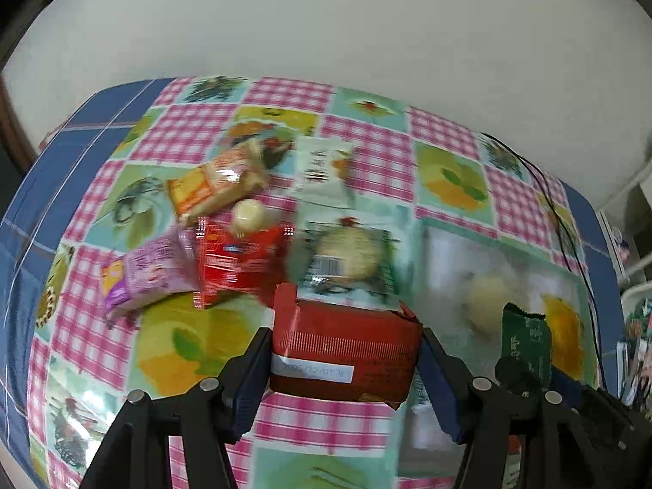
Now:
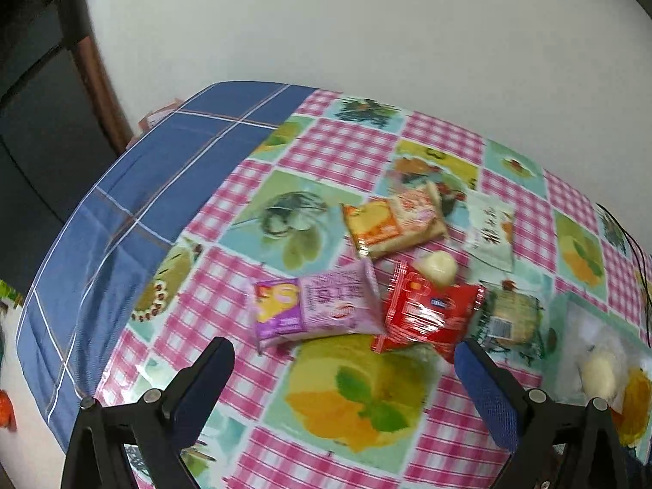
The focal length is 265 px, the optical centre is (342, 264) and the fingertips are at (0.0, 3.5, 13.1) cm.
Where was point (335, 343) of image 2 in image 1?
[167, 307]
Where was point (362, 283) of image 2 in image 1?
[174, 245]
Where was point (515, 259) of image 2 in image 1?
[356, 195]
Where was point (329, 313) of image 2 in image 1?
[145, 278]
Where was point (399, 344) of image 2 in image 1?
[213, 297]
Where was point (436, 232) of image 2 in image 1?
[251, 184]
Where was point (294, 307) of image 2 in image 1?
[121, 279]
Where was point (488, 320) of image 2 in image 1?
[314, 260]
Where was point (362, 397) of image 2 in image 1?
[196, 355]
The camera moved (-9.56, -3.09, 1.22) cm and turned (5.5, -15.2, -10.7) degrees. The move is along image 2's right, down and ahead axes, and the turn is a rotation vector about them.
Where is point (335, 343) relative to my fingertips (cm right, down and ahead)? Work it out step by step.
Same point in image 1: (167, 307)
Lens distortion: too large to triangulate
Depth: about 20.8 cm
Right of the camera: about -0.6 cm
Down from the camera: about 6.4 cm
Offset = (right, down, depth) - fingertips = (-0.6, 6.4, 20.8) - (0.0, 3.5, 13.1) = (-0.6, 2.9, 7.7) cm
Would the fingertips close on that exact spot? no
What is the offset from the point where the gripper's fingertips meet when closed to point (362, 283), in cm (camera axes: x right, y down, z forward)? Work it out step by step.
Same point in image 1: (174, 245)
Lens distortion: too large to triangulate
Depth: about 19.9 cm
Right of the camera = (x - centre x) * depth / focal length = (362 - 342) * 19.9 / 265 = 1.5 cm
Down from the camera = (y - centre y) * depth / focal length = (283 - 264) * 19.9 / 265 = 1.4 cm
Offset = (right, down, depth) - fingertips = (1.5, 1.4, 19.9) - (0.0, 3.5, 13.1) = (1.5, -2.1, 6.8) cm
Would the fingertips close on that exact spot? no
